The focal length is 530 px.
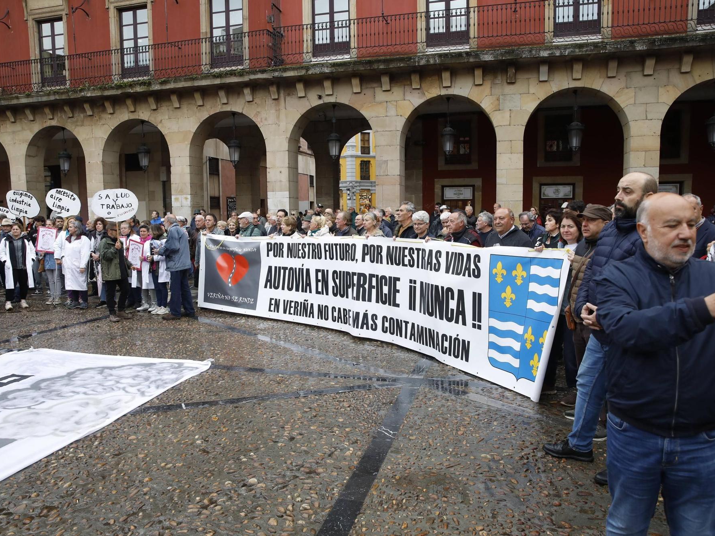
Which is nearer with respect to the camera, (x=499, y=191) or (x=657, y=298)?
(x=657, y=298)

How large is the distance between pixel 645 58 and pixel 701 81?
5.10 feet

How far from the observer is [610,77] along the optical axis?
1459 centimetres

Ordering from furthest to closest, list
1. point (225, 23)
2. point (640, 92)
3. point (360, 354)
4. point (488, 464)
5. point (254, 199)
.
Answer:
point (254, 199)
point (225, 23)
point (640, 92)
point (360, 354)
point (488, 464)

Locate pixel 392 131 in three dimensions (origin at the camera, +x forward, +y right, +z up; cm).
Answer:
(1618, 108, 416)

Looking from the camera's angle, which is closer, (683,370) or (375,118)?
(683,370)

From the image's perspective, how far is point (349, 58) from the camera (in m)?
16.7

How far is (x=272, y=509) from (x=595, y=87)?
14.9 metres

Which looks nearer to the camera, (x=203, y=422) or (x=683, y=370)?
(x=683, y=370)

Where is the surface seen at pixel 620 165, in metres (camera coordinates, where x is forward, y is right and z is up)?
(18.48, 9.10, 3.57)

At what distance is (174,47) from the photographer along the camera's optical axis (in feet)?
60.9

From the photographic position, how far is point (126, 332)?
28.2ft

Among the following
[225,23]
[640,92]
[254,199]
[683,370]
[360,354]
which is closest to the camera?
[683,370]

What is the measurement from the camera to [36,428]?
450cm

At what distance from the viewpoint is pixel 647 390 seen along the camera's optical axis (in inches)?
83.3

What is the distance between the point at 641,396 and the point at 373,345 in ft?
17.6

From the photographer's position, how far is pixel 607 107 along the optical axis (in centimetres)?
1826

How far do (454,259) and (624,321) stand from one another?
417cm

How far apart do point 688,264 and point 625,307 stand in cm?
31

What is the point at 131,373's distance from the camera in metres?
6.12

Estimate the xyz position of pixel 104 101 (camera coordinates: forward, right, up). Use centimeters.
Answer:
(1849, -884, 582)

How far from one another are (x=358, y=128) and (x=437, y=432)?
18.6m

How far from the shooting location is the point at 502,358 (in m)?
5.51
